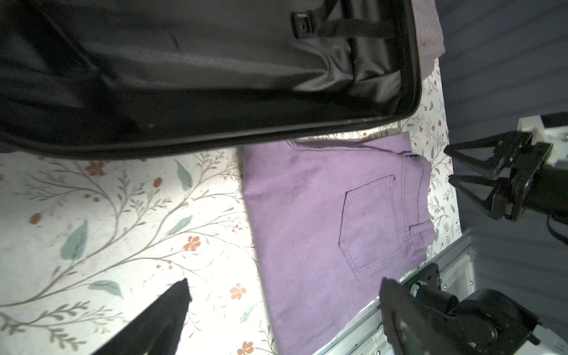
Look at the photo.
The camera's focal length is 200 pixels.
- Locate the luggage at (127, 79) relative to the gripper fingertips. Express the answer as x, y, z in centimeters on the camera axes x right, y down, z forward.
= (-13.4, -13.0, 7.6)
